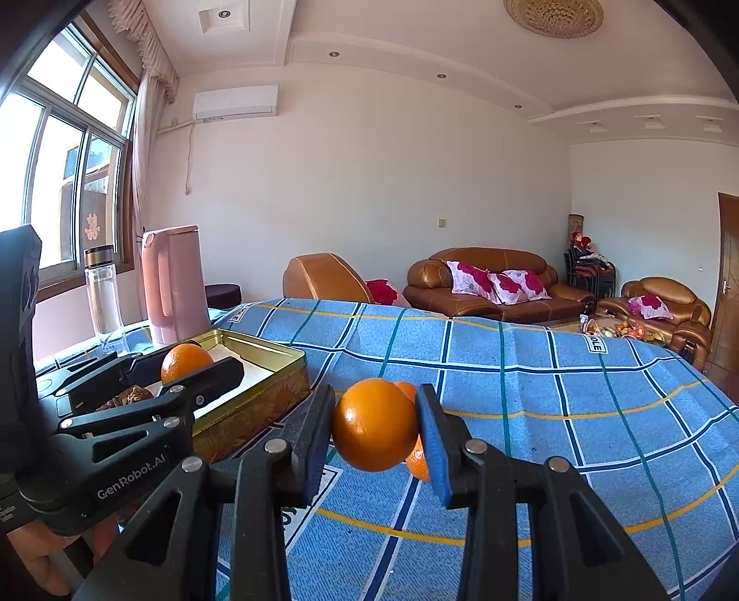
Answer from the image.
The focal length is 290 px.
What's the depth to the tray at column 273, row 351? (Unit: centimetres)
That's 35.9 centimetres.
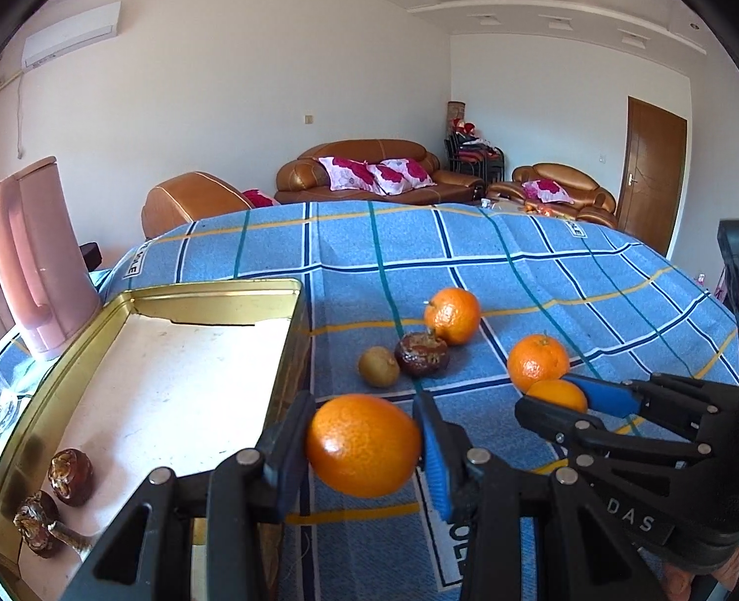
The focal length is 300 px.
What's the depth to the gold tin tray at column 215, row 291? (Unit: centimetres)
That's 23.3 centimetres.
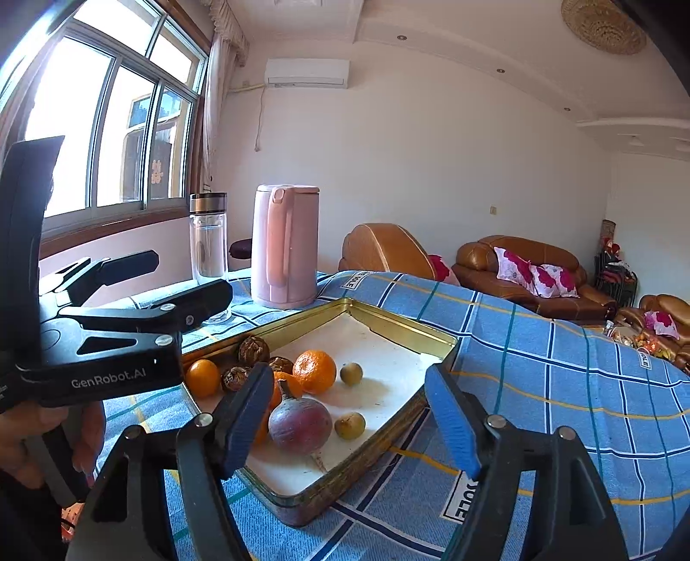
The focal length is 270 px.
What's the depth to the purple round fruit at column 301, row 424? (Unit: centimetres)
That's 17.8 centimetres.
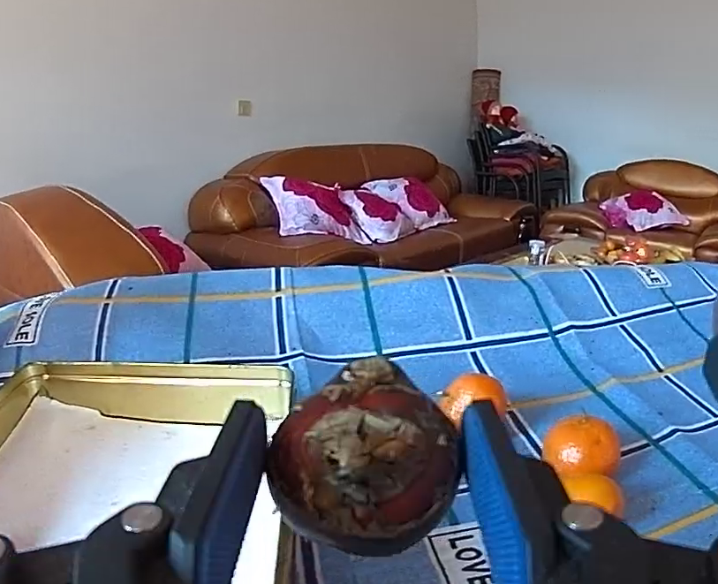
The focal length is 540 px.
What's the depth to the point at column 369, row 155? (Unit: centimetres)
That's 333.8 centimetres.
